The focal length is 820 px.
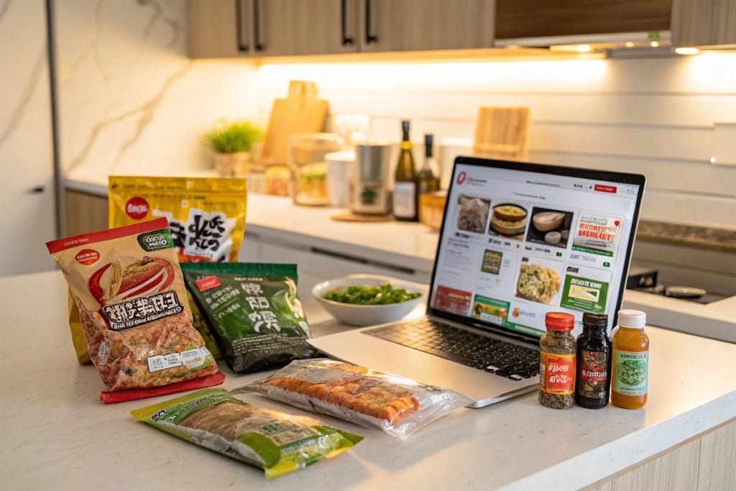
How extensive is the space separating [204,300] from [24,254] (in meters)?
2.57

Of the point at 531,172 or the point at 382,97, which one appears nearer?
the point at 531,172

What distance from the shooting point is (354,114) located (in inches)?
142

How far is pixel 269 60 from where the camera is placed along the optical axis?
3.92 metres

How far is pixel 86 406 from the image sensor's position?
1152mm

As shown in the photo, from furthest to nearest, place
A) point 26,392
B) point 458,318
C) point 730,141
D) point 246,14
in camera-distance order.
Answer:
point 246,14
point 730,141
point 458,318
point 26,392

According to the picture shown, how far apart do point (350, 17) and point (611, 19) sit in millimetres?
1088

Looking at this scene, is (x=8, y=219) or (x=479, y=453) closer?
(x=479, y=453)

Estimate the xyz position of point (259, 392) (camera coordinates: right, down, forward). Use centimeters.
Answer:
(-16, 21, 118)

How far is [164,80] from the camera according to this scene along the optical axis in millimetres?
3762

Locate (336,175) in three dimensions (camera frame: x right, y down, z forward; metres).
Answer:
(-0.13, -0.29, 3.37)

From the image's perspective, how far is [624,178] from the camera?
50.0 inches

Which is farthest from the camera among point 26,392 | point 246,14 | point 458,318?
point 246,14

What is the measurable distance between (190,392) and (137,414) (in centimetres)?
12

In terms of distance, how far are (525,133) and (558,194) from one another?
1.51 metres

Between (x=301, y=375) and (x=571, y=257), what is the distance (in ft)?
1.57

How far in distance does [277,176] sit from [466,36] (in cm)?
134

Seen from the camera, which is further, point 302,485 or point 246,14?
point 246,14

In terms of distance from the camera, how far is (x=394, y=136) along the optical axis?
3426mm

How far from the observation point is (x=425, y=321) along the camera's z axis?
151cm

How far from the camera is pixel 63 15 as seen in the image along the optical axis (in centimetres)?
348

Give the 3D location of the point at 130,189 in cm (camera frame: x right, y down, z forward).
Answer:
(-45, -11, 156)

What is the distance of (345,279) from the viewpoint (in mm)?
1694
